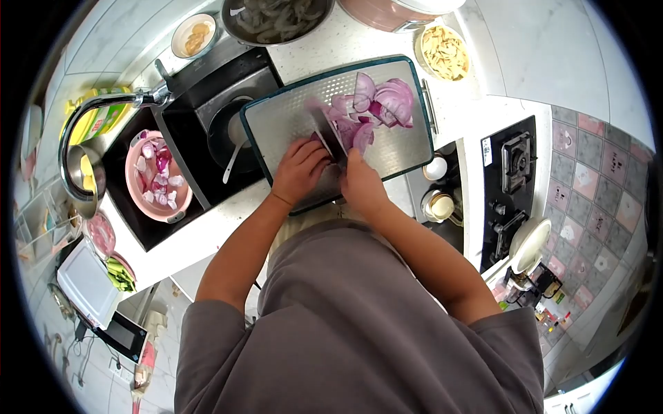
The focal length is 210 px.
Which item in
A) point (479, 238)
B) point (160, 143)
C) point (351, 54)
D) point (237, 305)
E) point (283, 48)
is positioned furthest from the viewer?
point (479, 238)

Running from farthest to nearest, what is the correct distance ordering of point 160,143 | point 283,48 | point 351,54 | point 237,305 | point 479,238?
point 479,238 > point 160,143 > point 351,54 > point 283,48 > point 237,305

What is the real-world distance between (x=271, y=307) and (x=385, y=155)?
4.371ft

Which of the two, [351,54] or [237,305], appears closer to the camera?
[237,305]

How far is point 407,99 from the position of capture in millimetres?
421

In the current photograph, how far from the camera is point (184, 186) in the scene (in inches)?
21.76

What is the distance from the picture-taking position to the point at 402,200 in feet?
4.788

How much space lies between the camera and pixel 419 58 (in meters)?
0.396

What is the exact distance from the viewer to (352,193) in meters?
0.392

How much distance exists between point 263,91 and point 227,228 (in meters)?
0.437

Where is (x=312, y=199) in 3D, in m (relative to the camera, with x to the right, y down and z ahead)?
(-0.061, -0.020, 0.507)

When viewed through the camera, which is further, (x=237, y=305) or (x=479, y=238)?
(x=479, y=238)

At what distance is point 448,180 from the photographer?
1287mm

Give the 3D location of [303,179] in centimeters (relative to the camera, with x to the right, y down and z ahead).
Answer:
(-6.8, -5.4, 40.2)

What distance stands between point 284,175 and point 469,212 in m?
0.662

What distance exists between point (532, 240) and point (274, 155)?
3.391 ft

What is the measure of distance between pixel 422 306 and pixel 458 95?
0.558 m

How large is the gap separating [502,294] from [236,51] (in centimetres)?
168.0

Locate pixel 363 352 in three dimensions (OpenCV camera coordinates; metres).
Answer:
(0.026, 0.150, 0.182)

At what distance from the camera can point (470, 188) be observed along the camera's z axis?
0.628m

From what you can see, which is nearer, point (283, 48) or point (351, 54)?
point (283, 48)

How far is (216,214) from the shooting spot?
49.4cm

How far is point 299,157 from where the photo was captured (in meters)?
0.386
